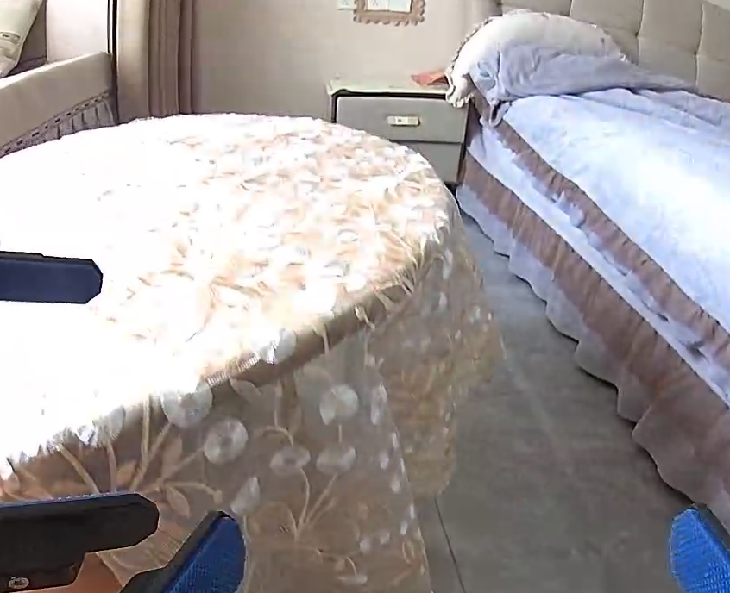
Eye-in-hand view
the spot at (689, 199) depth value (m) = 0.778
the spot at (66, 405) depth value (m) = 0.217
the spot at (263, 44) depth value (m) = 1.867
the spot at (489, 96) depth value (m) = 1.562
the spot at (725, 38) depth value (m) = 1.860
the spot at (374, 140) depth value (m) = 0.643
